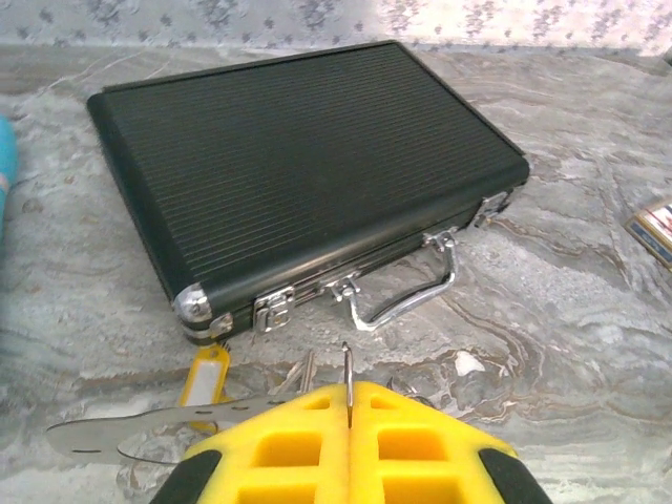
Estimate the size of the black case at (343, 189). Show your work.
True span ≈ 29.3 cm
Edge pixels: (136, 225), (526, 159)
Span in pixels = √((526 - 136)² + (225 - 159)²) = 396 px
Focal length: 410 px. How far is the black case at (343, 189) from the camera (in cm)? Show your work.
Depth = focal length · true span / span in pixels = 410 · 29.3 / 396 = 30.3 cm
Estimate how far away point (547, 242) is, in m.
0.38
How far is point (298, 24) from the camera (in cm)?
50.2
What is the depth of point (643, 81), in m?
0.61
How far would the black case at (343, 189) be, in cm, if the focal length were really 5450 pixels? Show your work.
Depth = focal length · true span / span in pixels = 5450 · 29.3 / 396 = 403.2 cm
